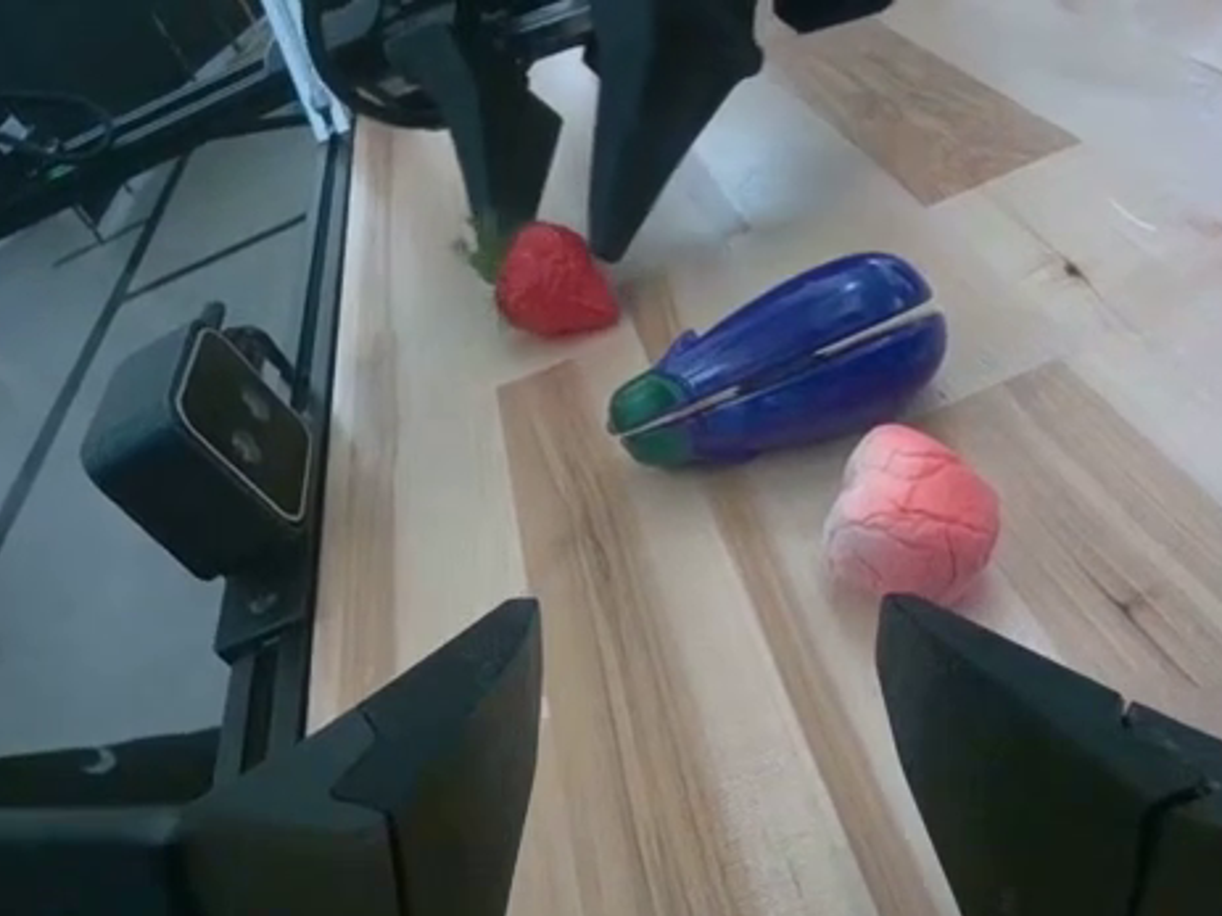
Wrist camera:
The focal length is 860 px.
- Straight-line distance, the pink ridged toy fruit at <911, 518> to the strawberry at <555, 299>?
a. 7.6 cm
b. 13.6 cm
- b
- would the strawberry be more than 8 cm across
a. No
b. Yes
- a
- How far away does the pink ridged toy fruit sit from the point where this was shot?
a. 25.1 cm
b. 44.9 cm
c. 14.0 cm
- c
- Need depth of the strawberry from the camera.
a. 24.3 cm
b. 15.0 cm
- a
